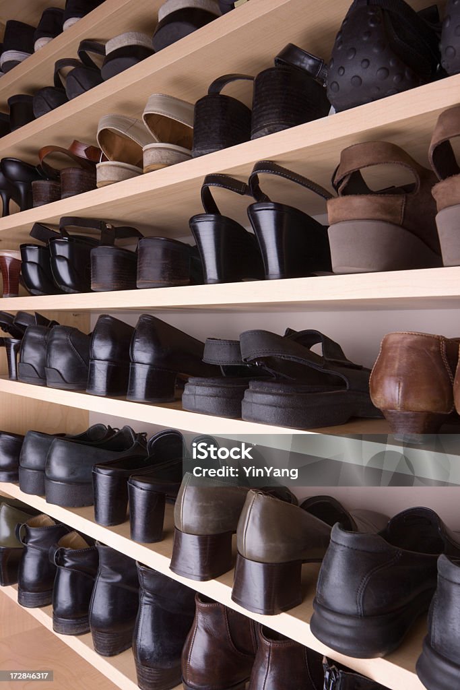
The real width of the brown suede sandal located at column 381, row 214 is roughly 10.6 centimetres.
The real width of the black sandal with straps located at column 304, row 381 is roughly 10.8 centimetres.
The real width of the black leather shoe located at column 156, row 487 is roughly 6.6 centimetres.
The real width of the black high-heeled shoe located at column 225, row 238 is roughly 6.5 centimetres.
